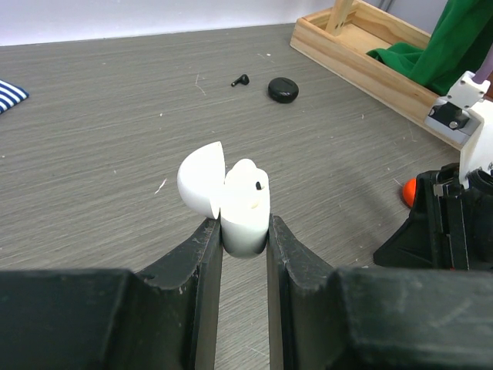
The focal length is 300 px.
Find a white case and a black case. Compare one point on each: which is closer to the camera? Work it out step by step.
White case: pixel (246, 231), depth ≈ 11.7 cm
Black case: pixel (283, 91), depth ≈ 46.5 cm
Compare the depths: 11.7 < 46.5
Answer: white case
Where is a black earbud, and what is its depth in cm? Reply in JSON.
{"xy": [240, 79], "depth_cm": 48.5}
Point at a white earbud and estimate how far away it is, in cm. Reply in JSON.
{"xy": [250, 185], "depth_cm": 13.1}
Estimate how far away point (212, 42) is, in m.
0.553
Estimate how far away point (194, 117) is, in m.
0.421
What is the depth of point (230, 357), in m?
0.248
